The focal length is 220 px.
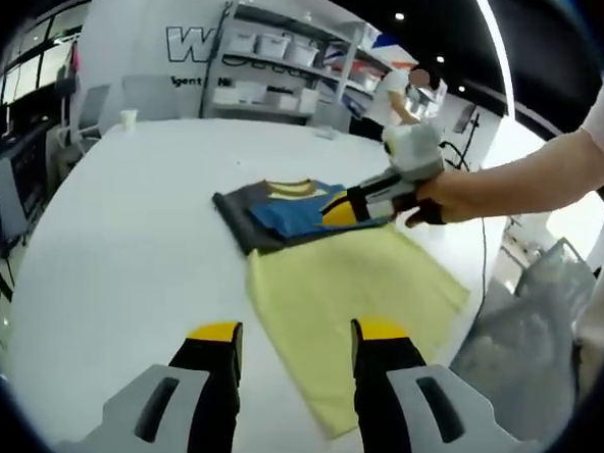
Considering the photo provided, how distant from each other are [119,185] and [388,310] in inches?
20.54

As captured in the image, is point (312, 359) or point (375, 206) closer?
point (312, 359)

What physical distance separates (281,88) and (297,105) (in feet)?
1.741

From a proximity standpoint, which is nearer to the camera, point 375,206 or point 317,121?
point 375,206

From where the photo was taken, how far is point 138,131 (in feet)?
1.953

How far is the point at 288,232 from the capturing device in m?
0.328

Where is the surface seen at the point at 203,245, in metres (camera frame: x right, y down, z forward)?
(-0.132, 0.026, 0.269)

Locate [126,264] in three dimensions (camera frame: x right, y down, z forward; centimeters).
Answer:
(-21.8, 4.9, 20.1)

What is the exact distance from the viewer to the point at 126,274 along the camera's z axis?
19.0 centimetres

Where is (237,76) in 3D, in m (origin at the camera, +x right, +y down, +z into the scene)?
(-0.780, -1.801, 2.062)

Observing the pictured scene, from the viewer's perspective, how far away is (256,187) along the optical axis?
42.2 cm

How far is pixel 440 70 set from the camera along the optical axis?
3323 mm

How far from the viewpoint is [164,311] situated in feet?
0.586

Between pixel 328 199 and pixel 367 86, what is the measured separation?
2.919 metres

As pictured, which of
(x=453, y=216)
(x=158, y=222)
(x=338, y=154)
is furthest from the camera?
(x=338, y=154)

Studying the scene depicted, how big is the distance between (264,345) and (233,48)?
7.353 feet

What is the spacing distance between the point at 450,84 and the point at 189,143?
238.36 inches

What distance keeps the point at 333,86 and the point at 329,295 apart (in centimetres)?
333.6

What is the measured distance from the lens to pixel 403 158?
0.769 ft

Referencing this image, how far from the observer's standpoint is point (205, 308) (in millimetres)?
200

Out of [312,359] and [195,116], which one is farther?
[195,116]

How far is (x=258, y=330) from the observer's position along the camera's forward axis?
19.9 centimetres

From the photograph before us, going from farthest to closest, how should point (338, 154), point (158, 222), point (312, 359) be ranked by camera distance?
point (338, 154), point (158, 222), point (312, 359)
